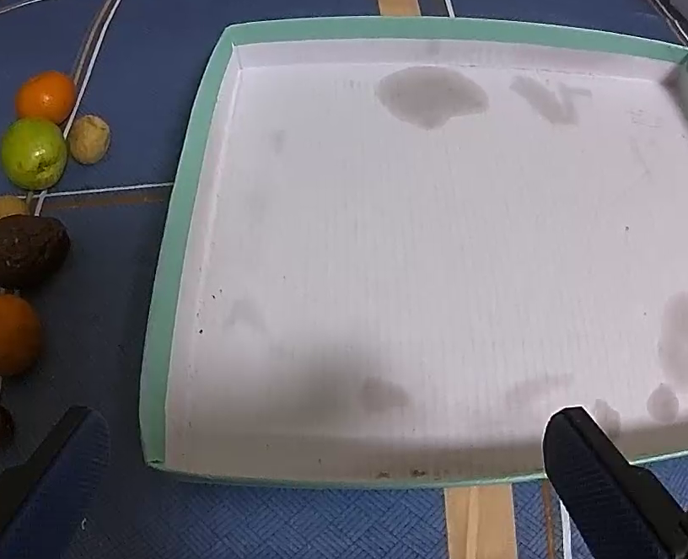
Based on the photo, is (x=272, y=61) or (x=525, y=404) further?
(x=272, y=61)

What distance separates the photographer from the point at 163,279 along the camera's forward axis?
0.19m

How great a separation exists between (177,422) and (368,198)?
12.7 centimetres

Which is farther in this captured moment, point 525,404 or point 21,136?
point 21,136

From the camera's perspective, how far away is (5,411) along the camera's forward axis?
180 millimetres

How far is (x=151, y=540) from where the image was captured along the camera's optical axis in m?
0.16

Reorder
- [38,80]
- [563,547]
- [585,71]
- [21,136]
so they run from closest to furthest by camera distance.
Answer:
1. [563,547]
2. [21,136]
3. [38,80]
4. [585,71]

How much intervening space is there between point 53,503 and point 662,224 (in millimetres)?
265

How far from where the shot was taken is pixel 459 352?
0.648 feet

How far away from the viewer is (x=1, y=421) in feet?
0.57

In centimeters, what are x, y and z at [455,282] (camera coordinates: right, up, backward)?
(4.6, -0.2, -21.2)

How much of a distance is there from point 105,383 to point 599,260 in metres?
0.22

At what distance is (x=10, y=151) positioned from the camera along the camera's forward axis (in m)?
0.22

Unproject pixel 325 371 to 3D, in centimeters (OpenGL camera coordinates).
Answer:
(-0.7, -3.5, -19.6)

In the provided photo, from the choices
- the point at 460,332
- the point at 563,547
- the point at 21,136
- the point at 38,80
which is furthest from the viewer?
the point at 38,80

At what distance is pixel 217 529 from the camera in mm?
168

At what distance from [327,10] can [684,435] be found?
1.009ft

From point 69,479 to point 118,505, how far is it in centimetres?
10.9

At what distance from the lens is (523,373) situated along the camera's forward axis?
19.2 cm

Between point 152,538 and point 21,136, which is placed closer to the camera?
point 152,538

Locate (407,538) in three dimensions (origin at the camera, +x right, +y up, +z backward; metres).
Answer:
(0.023, -0.091, -0.166)

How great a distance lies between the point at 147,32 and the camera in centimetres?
30.5

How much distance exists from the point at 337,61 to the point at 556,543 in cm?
26.2
